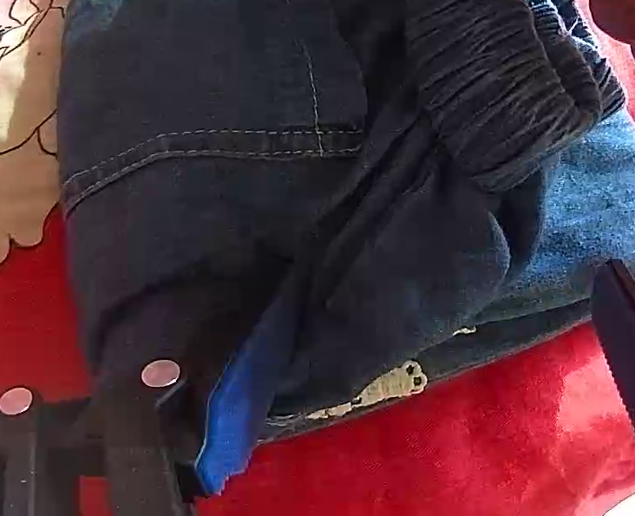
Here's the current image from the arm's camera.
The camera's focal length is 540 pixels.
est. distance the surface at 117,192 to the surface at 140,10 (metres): 0.05
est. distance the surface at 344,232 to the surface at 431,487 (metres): 0.08
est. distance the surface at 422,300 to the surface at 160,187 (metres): 0.06
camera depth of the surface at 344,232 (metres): 0.11
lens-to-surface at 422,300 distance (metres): 0.11
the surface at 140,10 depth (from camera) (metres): 0.13
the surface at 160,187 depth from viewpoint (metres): 0.11
